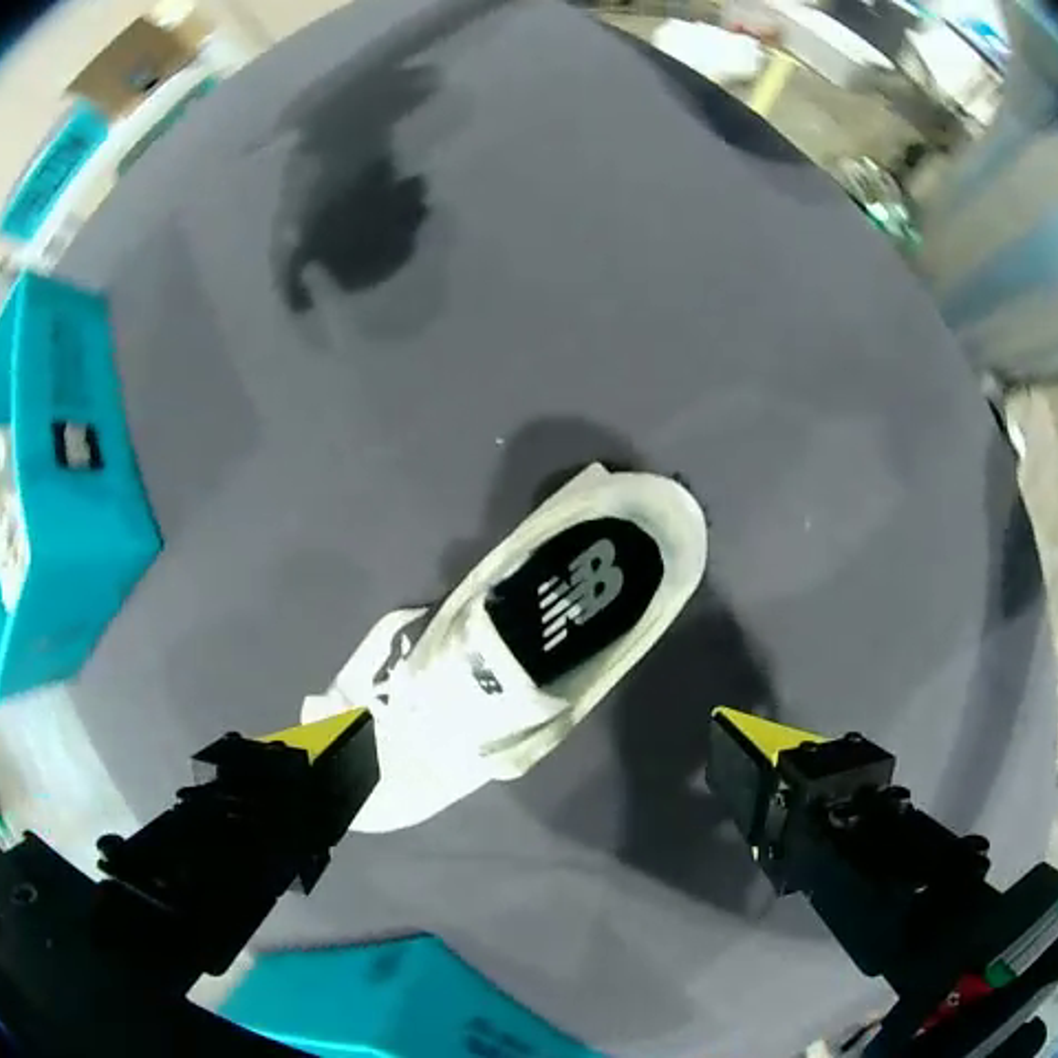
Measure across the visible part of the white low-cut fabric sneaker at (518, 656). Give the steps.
Physical size ≈ 7.6 cm
Opposite edges: (463, 580), (571, 728)
Apparent size = √((571 − 463)² + (728 − 580)²) = 183 px
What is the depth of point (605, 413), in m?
0.270
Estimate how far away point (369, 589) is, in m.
0.283
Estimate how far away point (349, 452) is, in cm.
28.3
